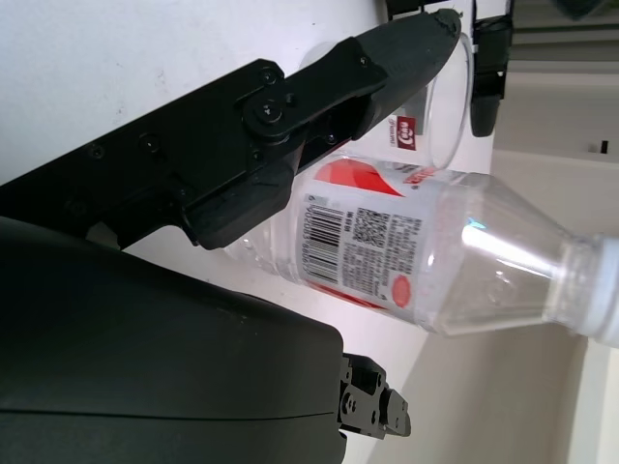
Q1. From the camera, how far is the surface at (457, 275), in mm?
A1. About 117 millimeters

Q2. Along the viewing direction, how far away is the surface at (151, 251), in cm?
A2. About 15.6 centimeters

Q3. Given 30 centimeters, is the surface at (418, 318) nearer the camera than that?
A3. Yes

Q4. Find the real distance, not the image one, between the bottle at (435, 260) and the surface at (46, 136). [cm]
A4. About 12.8 centimeters

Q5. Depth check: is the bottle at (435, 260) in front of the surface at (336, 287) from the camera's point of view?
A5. Yes

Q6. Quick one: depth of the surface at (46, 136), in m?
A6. About 0.119 meters

